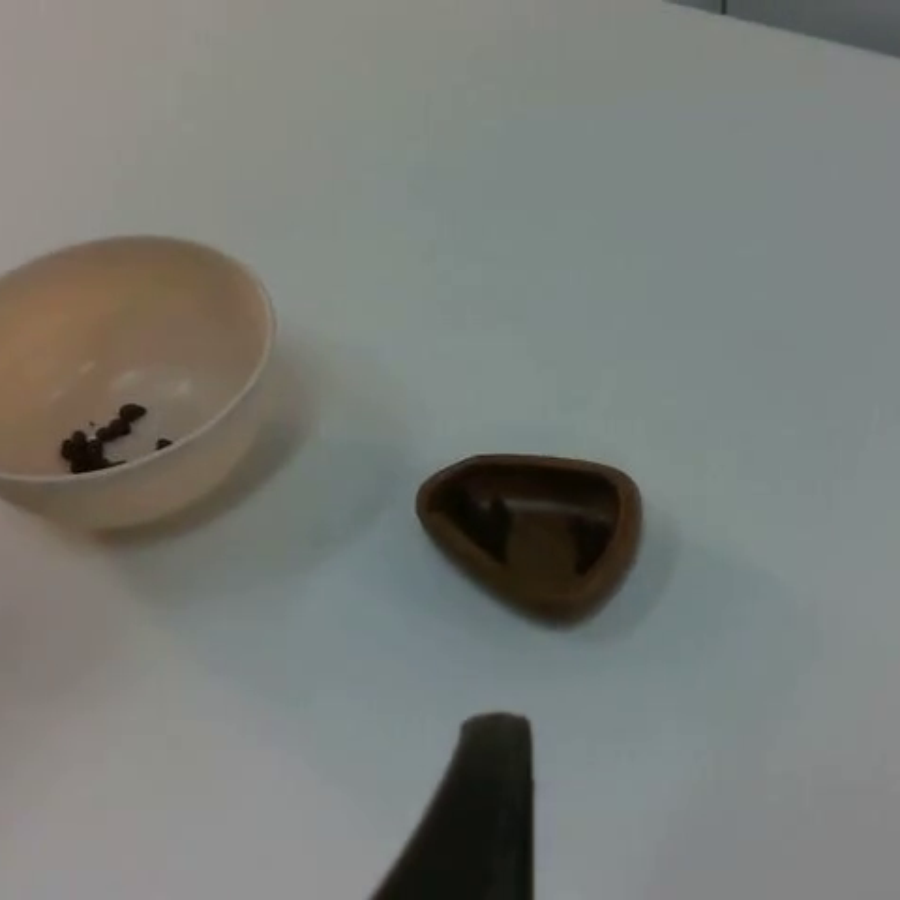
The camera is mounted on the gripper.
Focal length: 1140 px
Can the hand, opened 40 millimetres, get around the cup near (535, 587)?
no
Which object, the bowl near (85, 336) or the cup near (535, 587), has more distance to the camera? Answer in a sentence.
Of the bowl near (85, 336) and the cup near (535, 587), the more remote from the camera is the bowl.
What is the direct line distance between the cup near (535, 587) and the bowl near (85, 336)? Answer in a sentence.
The actual distance between the cup near (535, 587) and the bowl near (85, 336) is close to 10 inches.
